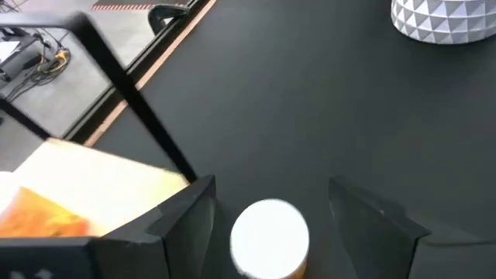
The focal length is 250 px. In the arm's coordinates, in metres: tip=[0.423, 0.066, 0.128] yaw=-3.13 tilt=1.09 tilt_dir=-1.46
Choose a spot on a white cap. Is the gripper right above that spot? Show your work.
White cap: at (269, 232)
Where the gripper would land: (282, 224)
Offset right in the image ≈ -0.007 m
Offset up in the image ≈ -0.005 m
Image right, in the arm's axes = (cos(yaw), sin(yaw)) = (cos(-3.13), sin(-3.13)) = (-1.000, -0.012)
Image up, in the arm's axes = (-sin(yaw), cos(yaw)) = (0.012, -1.000)
Move = offset right × image right + offset up × image up = -0.007 × (-1.000, -0.012) + (-0.005) × (0.012, -1.000) = (0.007, 0.005) m
Target = tip + move = (0.423, 0.066) + (0.007, 0.005) = (0.430, 0.071) m
Distance to move = √(0.007² + 0.005²) = 0.009 m
Lined up (within 0.02 m)? 0.009 < 0.02, so yes
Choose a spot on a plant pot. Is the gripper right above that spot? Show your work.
Plant pot: at (438, 22)
Where the gripper would land: (282, 224)
Offset right in the image ≈ 0.192 m
Offset up in the image ≈ 0.226 m
Image right, in the arm's axes = (cos(yaw), sin(yaw)) = (cos(-3.13), sin(-3.13)) = (-1.000, -0.012)
Image up, in the arm's axes = (-sin(yaw), cos(yaw)) = (0.012, -1.000)
Move = offset right × image right + offset up × image up = 0.192 × (-1.000, -0.012) + 0.226 × (0.012, -1.000) = (-0.189, -0.228) m
Target = tip + move = (0.423, 0.066) + (-0.189, -0.228) = (0.234, -0.162) m
Distance to move = √((-0.189)² + (-0.228)²) = 0.296 m
Lined up (within 0.02 m)? 0.296 ≥ 0.02, so no
